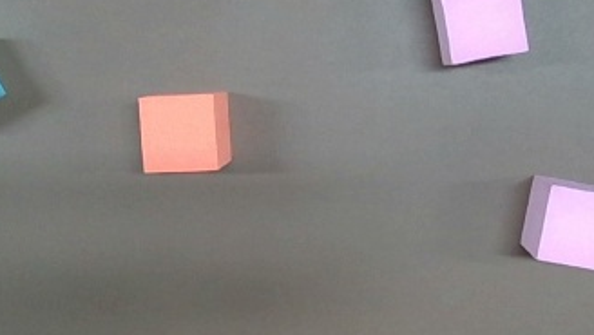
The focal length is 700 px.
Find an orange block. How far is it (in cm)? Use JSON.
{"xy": [185, 134], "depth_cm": 54.5}
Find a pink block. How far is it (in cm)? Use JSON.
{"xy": [573, 216], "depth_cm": 54.9}
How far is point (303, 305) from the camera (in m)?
0.63
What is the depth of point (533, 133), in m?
0.60
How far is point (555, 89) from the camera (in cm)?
59.1
